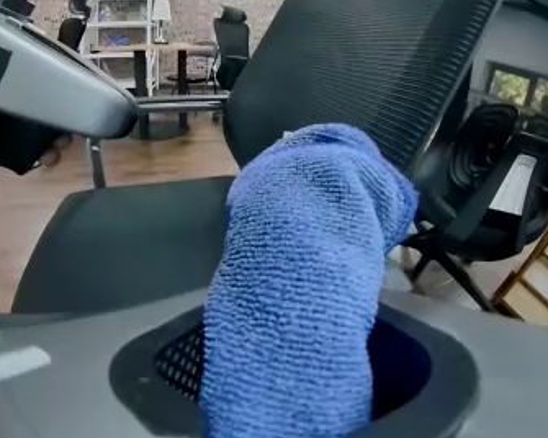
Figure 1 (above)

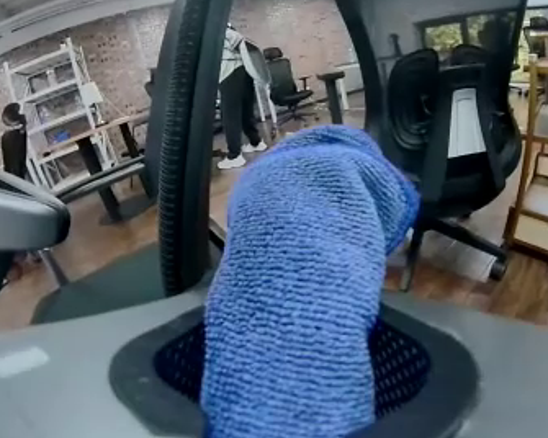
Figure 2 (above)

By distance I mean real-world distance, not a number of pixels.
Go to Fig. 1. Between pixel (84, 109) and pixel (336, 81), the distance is 8.3 inches.
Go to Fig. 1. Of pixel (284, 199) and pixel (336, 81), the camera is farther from pixel (336, 81).
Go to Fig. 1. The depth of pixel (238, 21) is 76.7 inches.
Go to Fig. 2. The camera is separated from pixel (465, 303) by 26.8 inches.
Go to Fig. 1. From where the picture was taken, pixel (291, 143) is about 3.4 inches away.
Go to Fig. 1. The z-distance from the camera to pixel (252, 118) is 15.1 inches.
